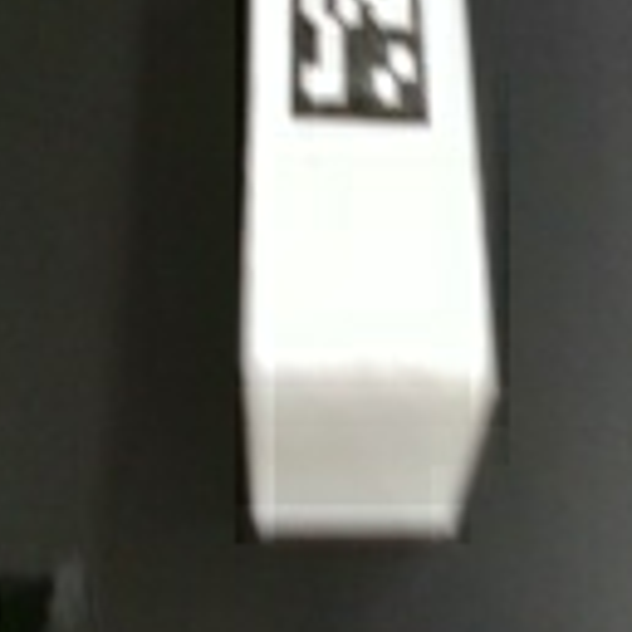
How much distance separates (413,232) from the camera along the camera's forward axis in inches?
4.02

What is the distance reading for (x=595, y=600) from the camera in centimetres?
12.0

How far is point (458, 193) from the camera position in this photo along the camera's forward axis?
104 mm

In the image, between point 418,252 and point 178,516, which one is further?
point 178,516

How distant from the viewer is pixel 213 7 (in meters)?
0.146

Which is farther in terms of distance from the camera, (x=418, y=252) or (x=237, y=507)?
(x=237, y=507)

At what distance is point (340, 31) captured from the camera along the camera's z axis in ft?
0.362

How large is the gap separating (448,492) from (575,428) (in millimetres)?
27

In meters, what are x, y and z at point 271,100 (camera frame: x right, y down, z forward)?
(-0.006, -0.017, 0.107)

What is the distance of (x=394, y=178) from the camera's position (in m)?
0.104

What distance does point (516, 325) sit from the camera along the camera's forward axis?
0.132m

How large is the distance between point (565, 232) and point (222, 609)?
7.0cm

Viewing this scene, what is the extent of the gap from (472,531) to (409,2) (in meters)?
0.048

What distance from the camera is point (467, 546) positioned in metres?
0.122

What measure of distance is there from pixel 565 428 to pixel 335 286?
1.94 inches

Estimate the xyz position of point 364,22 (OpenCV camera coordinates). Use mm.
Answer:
(7, -24, 111)

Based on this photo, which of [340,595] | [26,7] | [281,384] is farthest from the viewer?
[26,7]

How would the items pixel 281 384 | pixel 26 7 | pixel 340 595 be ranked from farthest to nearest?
pixel 26 7 > pixel 340 595 > pixel 281 384

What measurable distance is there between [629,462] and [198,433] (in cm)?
7.0

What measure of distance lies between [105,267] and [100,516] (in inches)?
0.96

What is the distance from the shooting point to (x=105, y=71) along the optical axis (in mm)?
142

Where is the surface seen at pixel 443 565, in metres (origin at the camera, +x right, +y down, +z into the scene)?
(0.020, 0.022, 0.121)
